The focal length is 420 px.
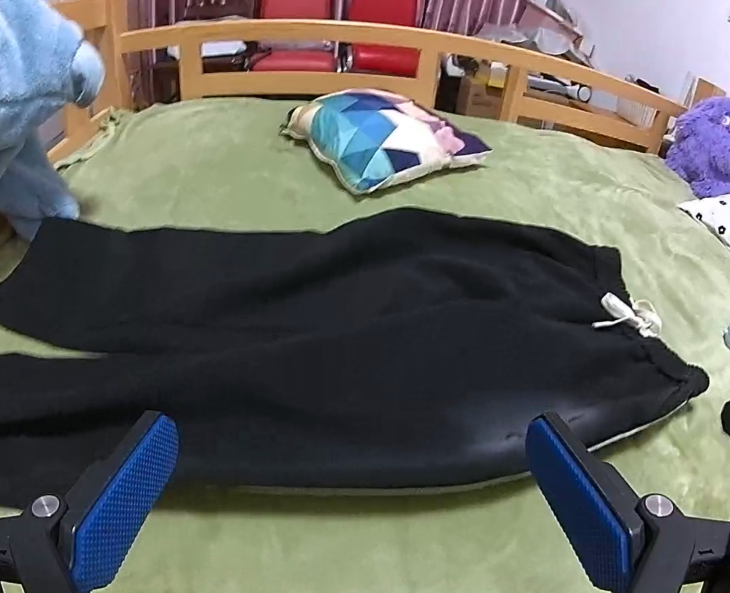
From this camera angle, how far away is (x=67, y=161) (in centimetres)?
72.0

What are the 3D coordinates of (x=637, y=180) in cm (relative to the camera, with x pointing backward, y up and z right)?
(-105.4, 34.9, 82.7)

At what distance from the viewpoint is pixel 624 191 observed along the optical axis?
0.95 m

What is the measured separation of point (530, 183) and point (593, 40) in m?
1.73

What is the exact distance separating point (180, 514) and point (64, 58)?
22.49 inches

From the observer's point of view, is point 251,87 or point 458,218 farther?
point 251,87

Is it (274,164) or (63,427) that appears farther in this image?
(274,164)

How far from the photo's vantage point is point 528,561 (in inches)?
11.11

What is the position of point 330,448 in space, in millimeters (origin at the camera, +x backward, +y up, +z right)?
(-323, -122, -28)

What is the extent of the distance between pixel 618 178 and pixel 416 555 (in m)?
1.14

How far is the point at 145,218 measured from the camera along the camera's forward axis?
23.78 inches

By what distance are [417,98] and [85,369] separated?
1057mm

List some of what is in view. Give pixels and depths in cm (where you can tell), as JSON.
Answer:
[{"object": "colourful cushion", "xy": [387, 136], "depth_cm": 72.6}, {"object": "white drawstring", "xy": [630, 317], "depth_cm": 49.6}, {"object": "purple plush toy", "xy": [715, 146]}, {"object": "green blanket", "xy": [360, 587], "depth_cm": 26.1}, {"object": "wooden rail", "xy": [291, 33], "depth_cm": 92.8}]

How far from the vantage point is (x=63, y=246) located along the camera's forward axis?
0.50m

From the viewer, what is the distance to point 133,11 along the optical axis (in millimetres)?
1744

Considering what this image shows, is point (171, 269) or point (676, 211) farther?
point (676, 211)

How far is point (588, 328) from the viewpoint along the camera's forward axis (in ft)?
1.58

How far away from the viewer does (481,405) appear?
1.283 ft
